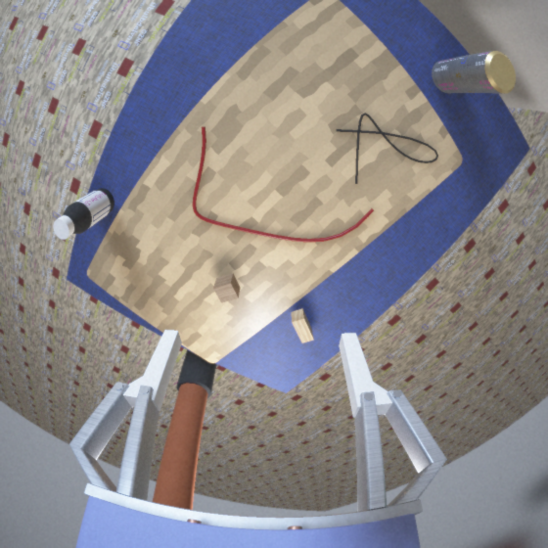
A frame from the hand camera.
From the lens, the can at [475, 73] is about 20.2 cm away.
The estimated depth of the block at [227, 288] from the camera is 44.9 cm.
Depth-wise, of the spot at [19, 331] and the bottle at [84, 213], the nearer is the bottle at [84, 213].
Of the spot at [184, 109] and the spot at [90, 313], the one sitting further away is the spot at [90, 313].
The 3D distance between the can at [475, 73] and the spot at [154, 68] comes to 41.8 cm.
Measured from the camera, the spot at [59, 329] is 140.2 cm away.
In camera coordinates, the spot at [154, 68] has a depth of 29.4 cm.
